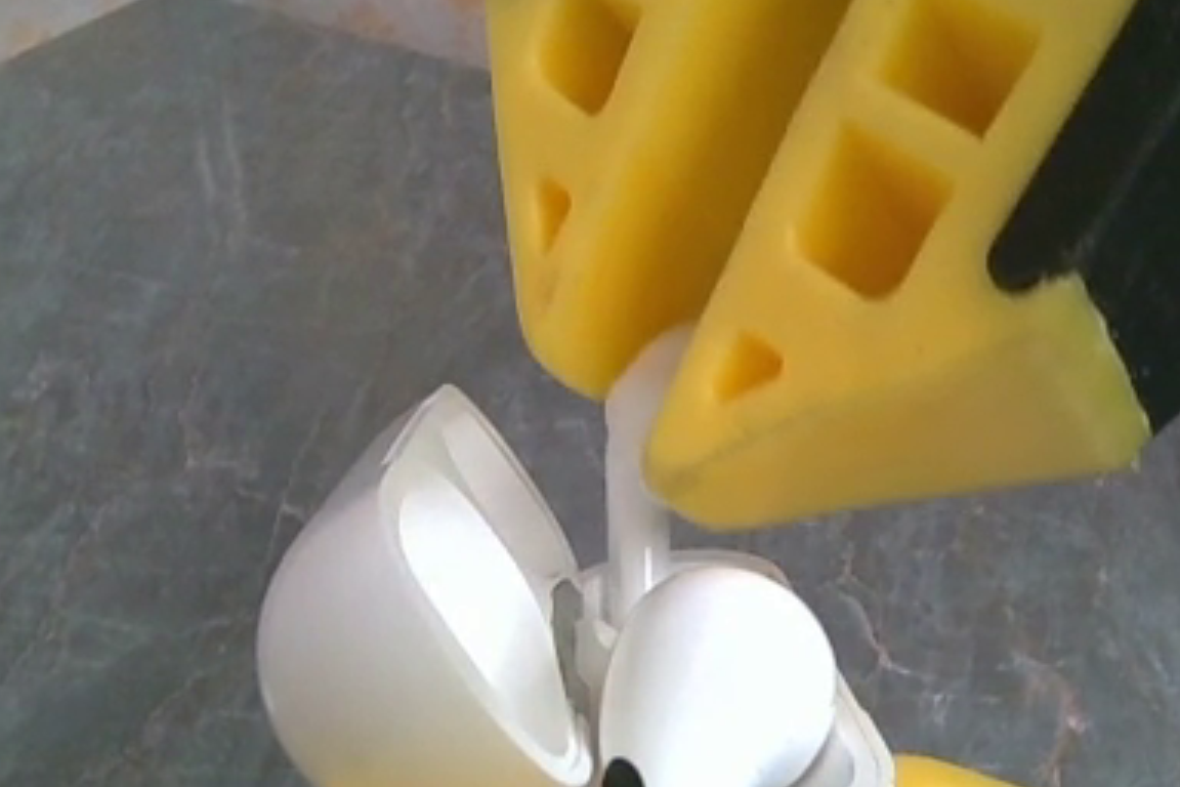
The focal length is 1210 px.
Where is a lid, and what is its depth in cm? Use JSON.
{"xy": [413, 687], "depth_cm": 6.2}
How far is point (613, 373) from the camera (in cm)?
11.2
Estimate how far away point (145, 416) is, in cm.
46.6
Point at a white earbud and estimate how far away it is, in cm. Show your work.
Pixel: (720, 671)
Endpoints: (600, 703), (834, 703)
Span in the image = 834 - 600 = 234 px
Physical span ≈ 1.4 cm
Depth = focal length * physical span / span in the image = 1210 * 1.4 / 234 = 7.2 cm
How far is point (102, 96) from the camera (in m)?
0.657
